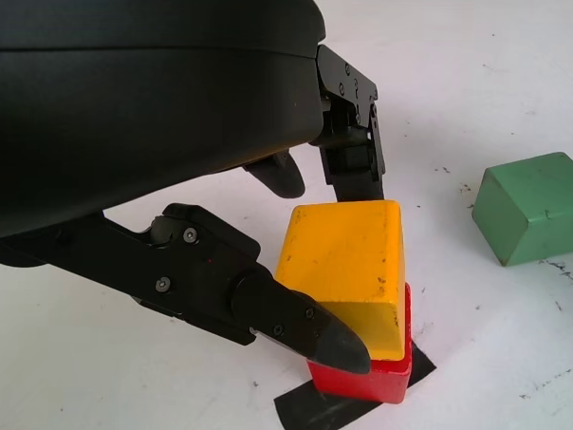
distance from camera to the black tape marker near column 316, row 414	209 millimetres
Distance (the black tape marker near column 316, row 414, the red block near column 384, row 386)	48 millimetres
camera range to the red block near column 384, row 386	185 millimetres
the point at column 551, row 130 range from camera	305 millimetres
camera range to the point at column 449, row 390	204 millimetres
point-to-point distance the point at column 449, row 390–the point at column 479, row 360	26 millimetres
